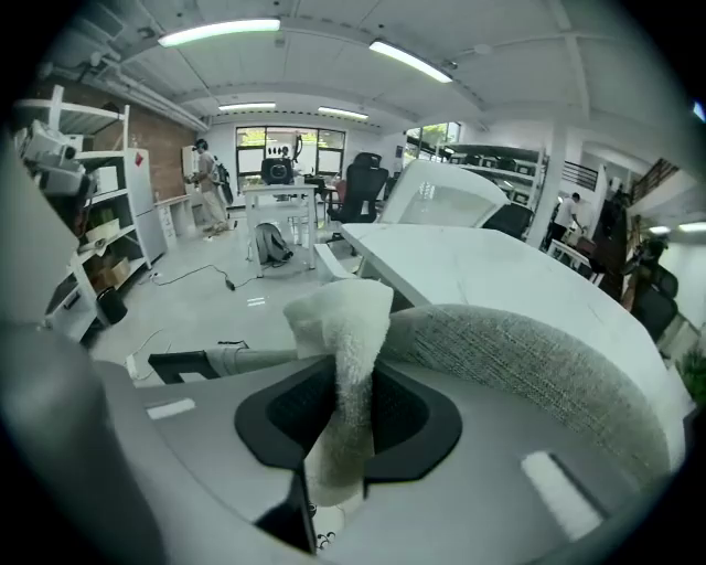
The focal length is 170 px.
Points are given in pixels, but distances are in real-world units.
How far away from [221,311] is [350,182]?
63.84 inches

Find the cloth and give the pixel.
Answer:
(348, 332)

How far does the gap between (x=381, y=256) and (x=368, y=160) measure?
1.693m

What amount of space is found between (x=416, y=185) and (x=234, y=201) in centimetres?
615.8

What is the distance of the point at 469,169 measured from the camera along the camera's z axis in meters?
2.236

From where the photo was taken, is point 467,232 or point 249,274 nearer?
point 467,232

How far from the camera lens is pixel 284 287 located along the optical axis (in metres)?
1.341

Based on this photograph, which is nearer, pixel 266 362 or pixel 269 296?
pixel 266 362

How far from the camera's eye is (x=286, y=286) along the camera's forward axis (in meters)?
1.359

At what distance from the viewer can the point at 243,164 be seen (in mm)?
4108

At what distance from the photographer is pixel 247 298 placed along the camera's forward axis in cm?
117.9

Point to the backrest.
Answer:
[530, 354]

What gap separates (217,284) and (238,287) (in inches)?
9.61

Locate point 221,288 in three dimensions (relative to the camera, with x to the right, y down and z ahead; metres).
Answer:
(-1.152, 0.106, 1.232)

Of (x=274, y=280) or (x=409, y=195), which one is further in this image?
(x=274, y=280)

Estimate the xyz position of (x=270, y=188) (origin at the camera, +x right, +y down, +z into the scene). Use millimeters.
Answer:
(-621, -665, 1097)

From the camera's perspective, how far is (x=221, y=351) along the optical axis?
18.3cm

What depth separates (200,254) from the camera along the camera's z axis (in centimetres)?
173.0

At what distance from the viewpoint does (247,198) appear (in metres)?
1.075
